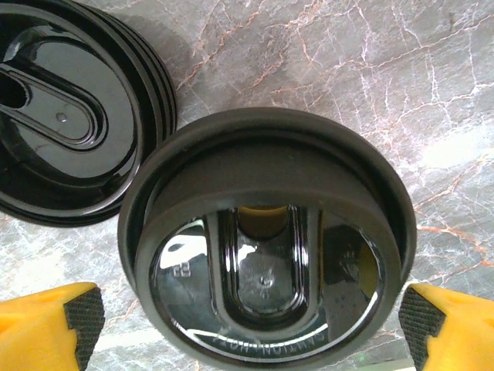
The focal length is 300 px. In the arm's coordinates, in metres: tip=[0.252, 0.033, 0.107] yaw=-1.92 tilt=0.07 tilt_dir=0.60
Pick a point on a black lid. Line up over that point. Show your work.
Black lid: pixel (266, 240)
Spot straight below the gripper: (251, 296)
Error right in the picture ≈ 0.004 m
Error up in the picture ≈ 0.023 m
Picture right, in the arm's axes = (cos(yaw), sin(yaw)) = (cos(-1.92), sin(-1.92)) = (-0.342, -0.940)
Picture up, in the arm's axes = (-sin(yaw), cos(yaw)) = (0.940, -0.342)
Move = error right × picture right + error up × picture up = 0.004 × (-0.342, -0.940) + 0.023 × (0.940, -0.342) = (0.020, -0.012) m
Goal = tip + move = (0.252, 0.033) + (0.020, -0.012) = (0.272, 0.021) m
Length of the move = √(0.020² + (-0.012)²) = 0.023 m
Already lined up (within 0.02 m)? 0.023 ≥ 0.02, so no
